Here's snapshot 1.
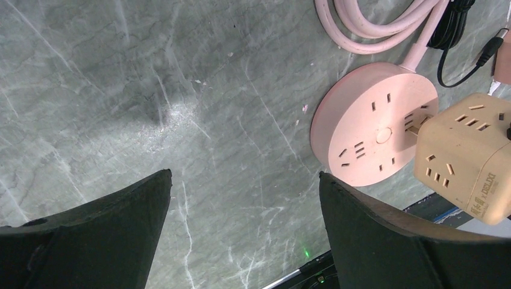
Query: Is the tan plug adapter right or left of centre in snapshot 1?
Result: Right.
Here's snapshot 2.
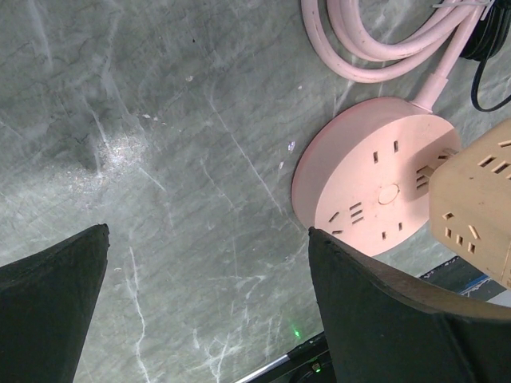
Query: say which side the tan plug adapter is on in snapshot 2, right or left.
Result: Right.
